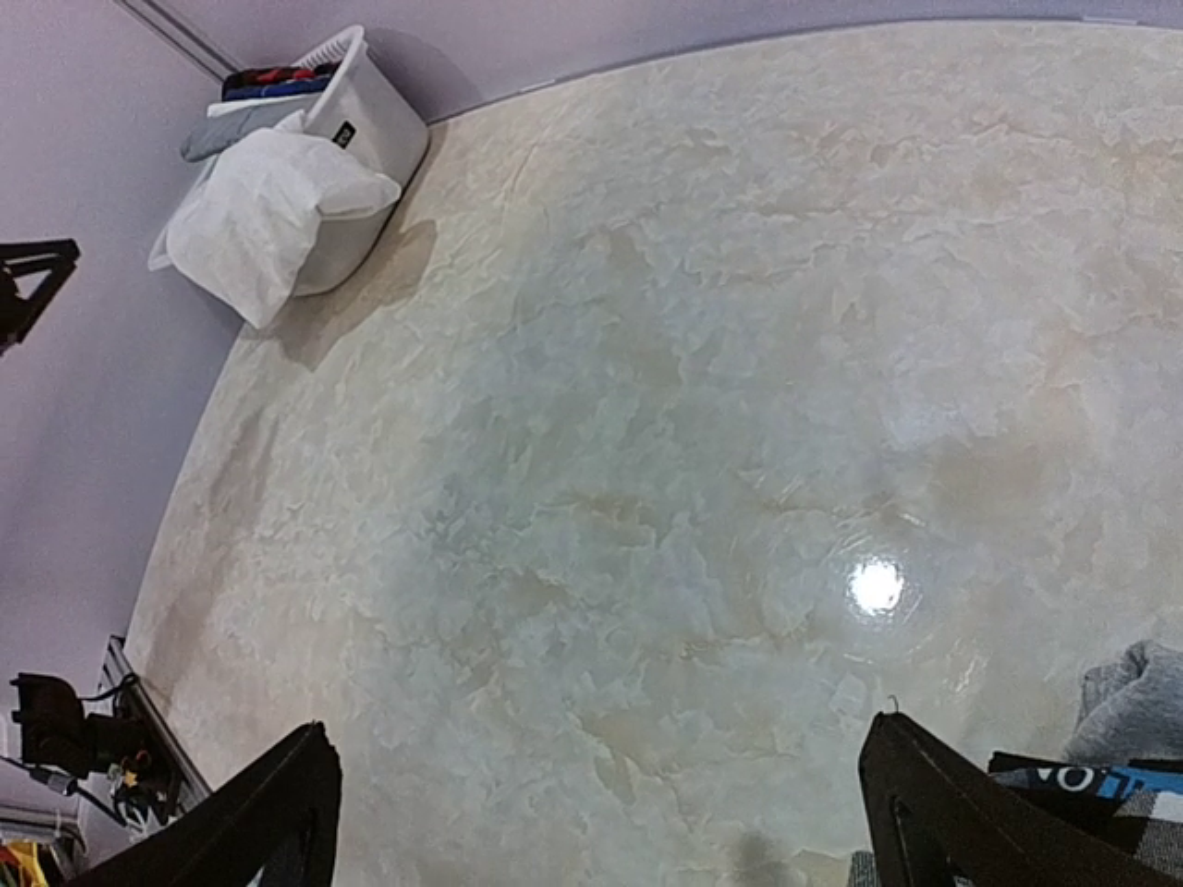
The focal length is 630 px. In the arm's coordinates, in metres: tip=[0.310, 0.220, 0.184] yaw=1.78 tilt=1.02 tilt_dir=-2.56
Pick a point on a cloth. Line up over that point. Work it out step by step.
Cloth: at (1106, 729)
Where the gripper would land: (820, 737)
Offset right in the image: about 0.110 m
Offset up in the image: about -0.016 m
Image right, in the arm's axes = (cos(yaw), sin(yaw)) = (cos(1.78), sin(1.78)) = (-0.208, 0.978)
Image up, in the arm's axes = (-sin(yaw), cos(yaw)) = (-0.978, -0.208)
Move = offset right * image right + offset up * image up = 0.110 * (-0.208, 0.978) + (-0.016) * (-0.978, -0.208) = (-0.007, 0.111) m
New position = tip + move = (0.310, 0.220) + (-0.007, 0.111) = (0.303, 0.331) m
Distance to move = sqrt((-0.007)^2 + 0.111^2) = 0.111 m
Lined up before the move (within 0.02 m)? 0.111 >= 0.02, so no
